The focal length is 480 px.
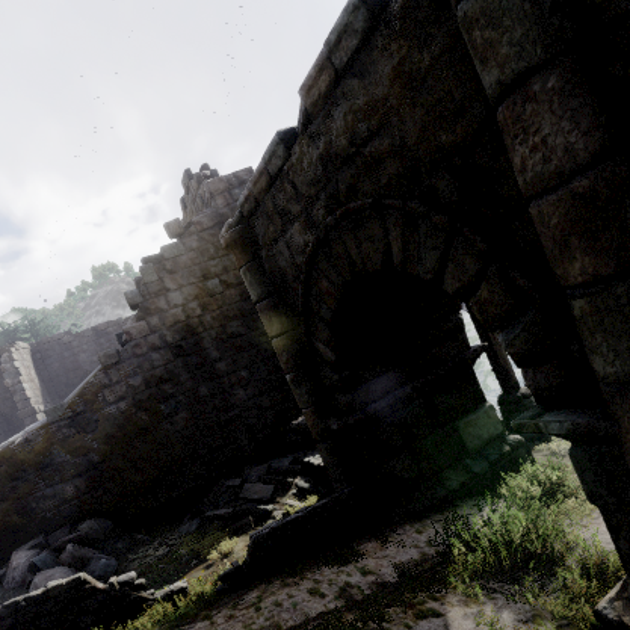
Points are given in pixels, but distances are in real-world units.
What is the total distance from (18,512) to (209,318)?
20.2 ft

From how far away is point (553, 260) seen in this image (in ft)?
10.2

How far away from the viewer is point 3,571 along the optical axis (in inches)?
358

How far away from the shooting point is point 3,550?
1027cm

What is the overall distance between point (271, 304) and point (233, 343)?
16.6ft

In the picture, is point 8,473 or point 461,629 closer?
point 461,629

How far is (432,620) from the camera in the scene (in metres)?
4.44

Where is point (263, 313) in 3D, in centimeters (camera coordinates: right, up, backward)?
(-83, 0, -797)

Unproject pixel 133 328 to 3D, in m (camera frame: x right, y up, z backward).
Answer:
(-4.43, -0.38, -11.99)

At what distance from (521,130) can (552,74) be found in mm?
307

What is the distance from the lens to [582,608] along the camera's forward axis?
4064mm

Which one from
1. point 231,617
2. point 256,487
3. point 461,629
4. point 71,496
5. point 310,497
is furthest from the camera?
point 71,496

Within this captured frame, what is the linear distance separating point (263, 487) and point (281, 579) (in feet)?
13.2

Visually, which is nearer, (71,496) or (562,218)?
(562,218)

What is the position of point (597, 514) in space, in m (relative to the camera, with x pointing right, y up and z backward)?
(3.67, -2.60, -5.98)

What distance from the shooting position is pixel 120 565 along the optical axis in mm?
9193

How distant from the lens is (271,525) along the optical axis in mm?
6751

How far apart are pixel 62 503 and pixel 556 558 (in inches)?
409

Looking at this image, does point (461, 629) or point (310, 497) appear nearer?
point (461, 629)

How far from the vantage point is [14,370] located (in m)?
24.2

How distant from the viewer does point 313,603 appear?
5345 mm

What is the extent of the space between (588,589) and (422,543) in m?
2.29

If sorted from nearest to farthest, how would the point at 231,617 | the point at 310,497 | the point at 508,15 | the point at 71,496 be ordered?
the point at 508,15, the point at 231,617, the point at 310,497, the point at 71,496
